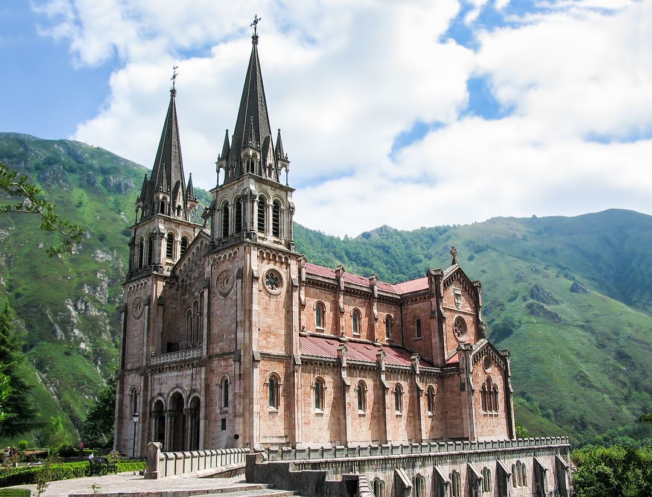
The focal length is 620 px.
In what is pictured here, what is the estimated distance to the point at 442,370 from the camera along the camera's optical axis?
58125mm

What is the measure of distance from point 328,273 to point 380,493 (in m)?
24.4

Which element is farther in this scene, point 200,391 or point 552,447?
point 552,447

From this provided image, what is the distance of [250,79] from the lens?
176 feet

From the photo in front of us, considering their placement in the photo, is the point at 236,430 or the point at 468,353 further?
the point at 468,353

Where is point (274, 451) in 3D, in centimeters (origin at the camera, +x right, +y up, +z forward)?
(-277, -1104, 3372)

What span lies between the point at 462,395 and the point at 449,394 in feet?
4.70

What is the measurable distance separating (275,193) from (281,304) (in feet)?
30.2

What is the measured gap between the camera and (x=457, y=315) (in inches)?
2479

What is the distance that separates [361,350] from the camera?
54875mm

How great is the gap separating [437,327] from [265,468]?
36.3m

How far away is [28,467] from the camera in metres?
34.3

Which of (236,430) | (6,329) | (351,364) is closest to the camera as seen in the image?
(236,430)

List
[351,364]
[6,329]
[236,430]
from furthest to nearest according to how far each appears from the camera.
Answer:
[6,329]
[351,364]
[236,430]

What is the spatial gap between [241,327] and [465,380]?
2360cm

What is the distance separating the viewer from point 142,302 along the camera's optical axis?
54656 mm

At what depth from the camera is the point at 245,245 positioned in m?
45.8

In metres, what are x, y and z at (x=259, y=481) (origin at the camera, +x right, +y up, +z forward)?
(-2.79, -9.83, 26.20)

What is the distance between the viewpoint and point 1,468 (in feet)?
111

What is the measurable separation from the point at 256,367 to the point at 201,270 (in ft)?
43.8

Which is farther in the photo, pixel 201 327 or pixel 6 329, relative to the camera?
pixel 6 329

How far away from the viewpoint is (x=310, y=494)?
2270 cm

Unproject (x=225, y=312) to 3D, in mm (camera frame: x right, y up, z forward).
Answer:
(-7434, -4711, 45875)
